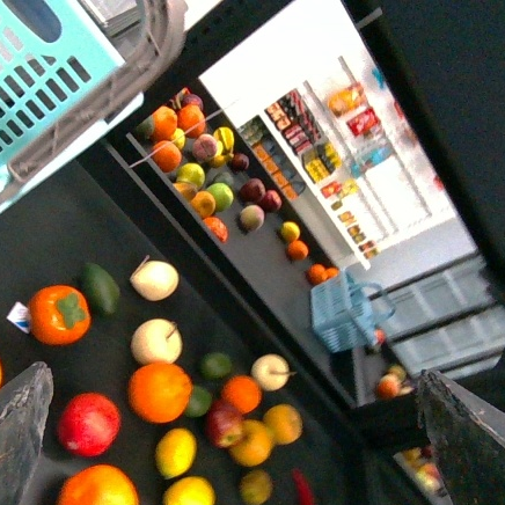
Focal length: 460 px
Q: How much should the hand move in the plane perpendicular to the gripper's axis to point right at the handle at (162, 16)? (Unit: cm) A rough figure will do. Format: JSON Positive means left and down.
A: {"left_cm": 2, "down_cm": -7}
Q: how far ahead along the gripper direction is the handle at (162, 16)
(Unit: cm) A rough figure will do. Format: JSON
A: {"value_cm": 20}
